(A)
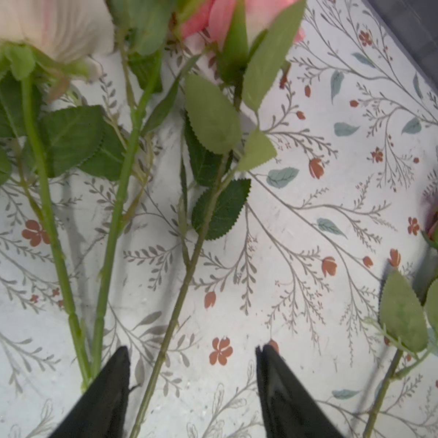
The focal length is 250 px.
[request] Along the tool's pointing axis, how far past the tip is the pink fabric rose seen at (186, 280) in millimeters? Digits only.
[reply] 56
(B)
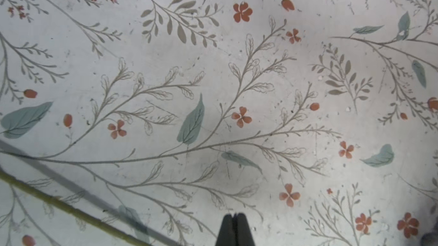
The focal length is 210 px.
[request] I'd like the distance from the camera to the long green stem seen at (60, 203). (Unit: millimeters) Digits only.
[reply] 137
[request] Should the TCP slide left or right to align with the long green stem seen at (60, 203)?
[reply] left
